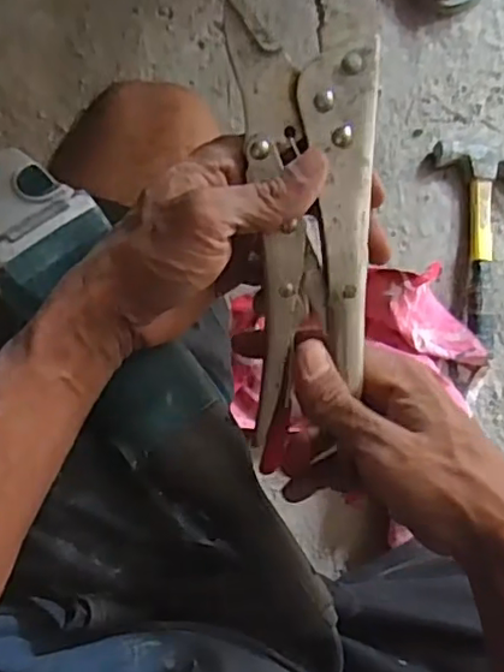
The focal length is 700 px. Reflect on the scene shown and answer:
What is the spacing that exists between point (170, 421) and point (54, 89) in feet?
1.59

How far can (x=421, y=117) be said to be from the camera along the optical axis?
78.8 centimetres

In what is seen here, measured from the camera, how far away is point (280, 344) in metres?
0.35

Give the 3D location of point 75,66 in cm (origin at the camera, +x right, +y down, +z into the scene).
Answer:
(-17.7, -25.8, 73.4)

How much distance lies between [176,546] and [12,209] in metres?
0.20

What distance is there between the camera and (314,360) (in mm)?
326

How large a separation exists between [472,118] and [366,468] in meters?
0.59

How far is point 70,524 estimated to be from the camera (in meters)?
0.37

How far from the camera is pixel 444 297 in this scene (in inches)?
29.45

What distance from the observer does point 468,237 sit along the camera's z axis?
751 mm

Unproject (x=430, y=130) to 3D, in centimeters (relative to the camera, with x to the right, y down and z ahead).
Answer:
(18.3, -20.6, 78.5)

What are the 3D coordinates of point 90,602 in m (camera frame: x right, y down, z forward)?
(-0.085, 0.142, 0.346)

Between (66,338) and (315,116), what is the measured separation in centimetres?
15.0

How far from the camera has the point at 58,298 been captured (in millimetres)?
314

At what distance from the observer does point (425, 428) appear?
31.5cm

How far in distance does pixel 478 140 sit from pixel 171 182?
0.55 m

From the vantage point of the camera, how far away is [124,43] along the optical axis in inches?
29.37
